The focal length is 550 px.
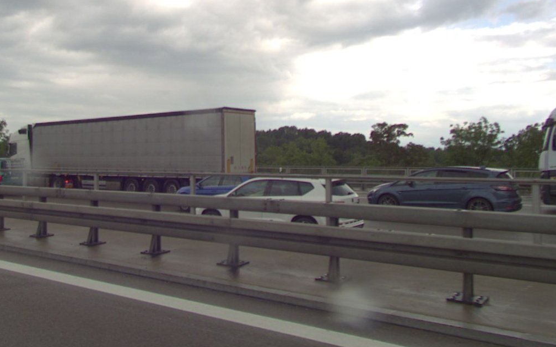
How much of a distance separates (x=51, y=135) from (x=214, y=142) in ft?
37.0

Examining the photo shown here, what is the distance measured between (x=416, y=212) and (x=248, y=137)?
18454mm

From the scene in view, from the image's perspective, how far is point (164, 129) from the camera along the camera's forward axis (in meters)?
24.6

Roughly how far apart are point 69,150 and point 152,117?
640cm

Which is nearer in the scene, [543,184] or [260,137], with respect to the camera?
[543,184]

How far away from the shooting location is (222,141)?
2297cm

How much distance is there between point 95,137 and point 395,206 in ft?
77.3

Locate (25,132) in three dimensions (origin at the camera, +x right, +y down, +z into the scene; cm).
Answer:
(-1476, -230, 3018)

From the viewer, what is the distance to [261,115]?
81.9 feet

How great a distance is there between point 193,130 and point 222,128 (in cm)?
158

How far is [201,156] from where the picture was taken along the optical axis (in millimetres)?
23335

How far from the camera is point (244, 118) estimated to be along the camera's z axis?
23753 mm

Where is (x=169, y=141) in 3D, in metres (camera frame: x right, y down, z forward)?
(-4.84, -1.38, 24.27)

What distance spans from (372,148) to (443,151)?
23.1 meters

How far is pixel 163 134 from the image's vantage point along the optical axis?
80.4 ft

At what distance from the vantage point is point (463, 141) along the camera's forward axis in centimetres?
7106

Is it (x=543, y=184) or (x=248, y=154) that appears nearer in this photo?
(x=543, y=184)

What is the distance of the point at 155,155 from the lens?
81.4 ft

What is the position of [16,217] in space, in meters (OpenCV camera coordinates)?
(-4.36, 0.74, 8.66)

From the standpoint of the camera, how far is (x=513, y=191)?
18477mm

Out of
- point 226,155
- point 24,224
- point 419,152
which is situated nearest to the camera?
point 24,224

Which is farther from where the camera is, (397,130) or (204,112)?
(397,130)

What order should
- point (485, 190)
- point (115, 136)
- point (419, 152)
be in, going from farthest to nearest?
point (419, 152)
point (115, 136)
point (485, 190)
